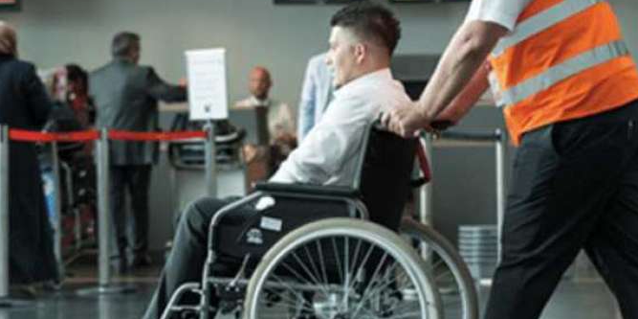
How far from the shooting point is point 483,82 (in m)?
6.28

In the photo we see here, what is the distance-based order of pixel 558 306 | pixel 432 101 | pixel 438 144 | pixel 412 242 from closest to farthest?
pixel 432 101
pixel 412 242
pixel 558 306
pixel 438 144

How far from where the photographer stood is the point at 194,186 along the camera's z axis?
16522mm

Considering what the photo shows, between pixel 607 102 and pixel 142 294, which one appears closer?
pixel 607 102

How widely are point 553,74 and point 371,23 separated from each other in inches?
29.5

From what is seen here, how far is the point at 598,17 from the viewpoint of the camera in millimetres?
5934

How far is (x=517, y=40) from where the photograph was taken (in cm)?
589

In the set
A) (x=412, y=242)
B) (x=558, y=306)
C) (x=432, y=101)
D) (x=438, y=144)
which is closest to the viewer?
(x=432, y=101)

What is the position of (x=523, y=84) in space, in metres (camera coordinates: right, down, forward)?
(0.58, -0.21, 5.92)

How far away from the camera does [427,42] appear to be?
1810cm

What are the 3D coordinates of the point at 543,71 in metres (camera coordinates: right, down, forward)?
(0.63, -0.25, 5.89)

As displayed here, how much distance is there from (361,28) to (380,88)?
0.24 metres

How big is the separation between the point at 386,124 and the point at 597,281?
7594mm

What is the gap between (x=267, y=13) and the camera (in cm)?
1849

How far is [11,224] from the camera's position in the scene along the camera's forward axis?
11.7 meters

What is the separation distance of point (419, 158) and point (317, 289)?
779mm

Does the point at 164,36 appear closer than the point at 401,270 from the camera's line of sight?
No

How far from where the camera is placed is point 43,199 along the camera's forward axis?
39.0 feet

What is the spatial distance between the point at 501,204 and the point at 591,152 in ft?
23.2

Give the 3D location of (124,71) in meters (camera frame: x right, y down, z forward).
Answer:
(-1.45, -0.66, 15.57)

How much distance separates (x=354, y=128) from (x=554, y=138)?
0.67 meters

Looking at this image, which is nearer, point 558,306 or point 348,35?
point 348,35

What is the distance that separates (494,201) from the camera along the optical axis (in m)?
17.4
